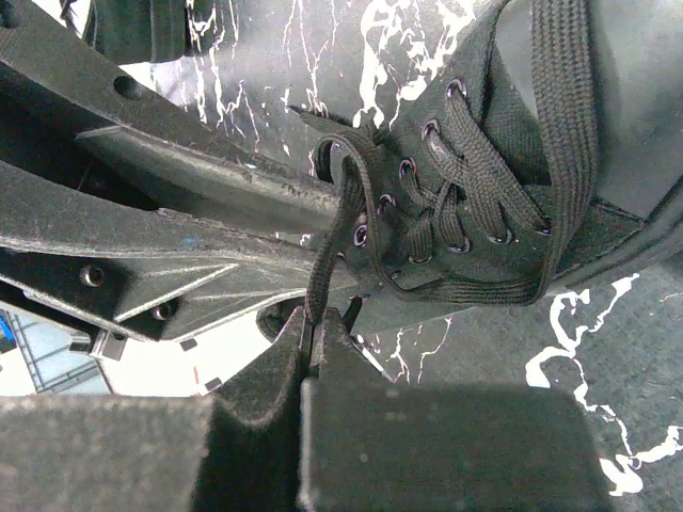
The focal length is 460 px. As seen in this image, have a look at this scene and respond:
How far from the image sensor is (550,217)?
12.5cm

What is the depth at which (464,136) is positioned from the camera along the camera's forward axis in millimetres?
130

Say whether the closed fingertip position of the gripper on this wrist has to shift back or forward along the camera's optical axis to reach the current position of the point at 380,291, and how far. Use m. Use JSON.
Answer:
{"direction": "forward", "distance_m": 0.030}

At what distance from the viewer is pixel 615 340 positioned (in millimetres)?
172

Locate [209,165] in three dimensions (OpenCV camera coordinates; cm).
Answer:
(-3.9, -2.6, 13.6)

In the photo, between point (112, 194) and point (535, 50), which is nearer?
point (535, 50)

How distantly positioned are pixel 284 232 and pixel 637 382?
143 mm

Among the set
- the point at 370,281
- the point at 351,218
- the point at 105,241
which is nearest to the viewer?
the point at 105,241

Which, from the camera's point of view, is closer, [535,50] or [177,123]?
[535,50]

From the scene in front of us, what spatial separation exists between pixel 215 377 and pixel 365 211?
76.4 centimetres

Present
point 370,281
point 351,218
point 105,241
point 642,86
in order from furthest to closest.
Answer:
point 370,281 > point 351,218 > point 105,241 > point 642,86

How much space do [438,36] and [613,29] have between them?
103 mm

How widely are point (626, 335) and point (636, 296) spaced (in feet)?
0.058

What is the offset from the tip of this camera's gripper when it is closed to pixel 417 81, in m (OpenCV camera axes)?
(0.041, -0.095, 0.052)

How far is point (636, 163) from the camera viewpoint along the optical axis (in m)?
0.100

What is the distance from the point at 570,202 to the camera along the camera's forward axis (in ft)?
0.367

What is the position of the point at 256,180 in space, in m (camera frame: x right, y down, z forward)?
(-0.025, -0.022, 0.139)

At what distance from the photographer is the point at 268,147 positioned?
333 millimetres

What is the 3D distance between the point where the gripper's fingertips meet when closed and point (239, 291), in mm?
27

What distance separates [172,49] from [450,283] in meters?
0.327

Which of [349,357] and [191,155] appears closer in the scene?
[349,357]

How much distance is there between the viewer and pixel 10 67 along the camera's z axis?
0.115 meters

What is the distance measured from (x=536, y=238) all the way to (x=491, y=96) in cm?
4.1

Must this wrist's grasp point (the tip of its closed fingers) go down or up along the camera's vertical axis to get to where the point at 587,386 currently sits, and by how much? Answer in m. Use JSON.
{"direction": "down", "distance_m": 0.035}

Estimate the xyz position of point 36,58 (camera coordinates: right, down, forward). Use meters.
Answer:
(-0.079, -0.051, 0.119)

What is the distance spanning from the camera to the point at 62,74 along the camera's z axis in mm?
122

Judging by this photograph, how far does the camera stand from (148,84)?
491mm
